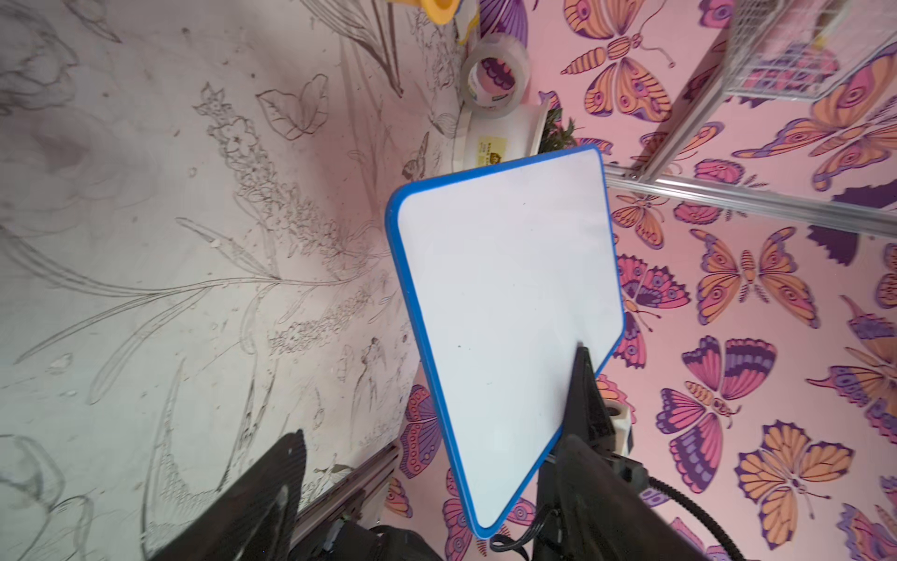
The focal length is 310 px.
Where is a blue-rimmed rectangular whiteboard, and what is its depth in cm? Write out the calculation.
Position in the image: (500, 234)
Edges: (487, 167), (548, 450)
Size in pixels = √((548 - 487)² + (450 - 167)²) = 289 px
True size ≈ 21.3 cm
Distance from the camera = focal length · true size / size in pixels = 310 · 21.3 / 289 = 22.8 cm
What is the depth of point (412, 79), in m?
0.352
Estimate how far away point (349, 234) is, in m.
0.303
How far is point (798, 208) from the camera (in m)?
0.679
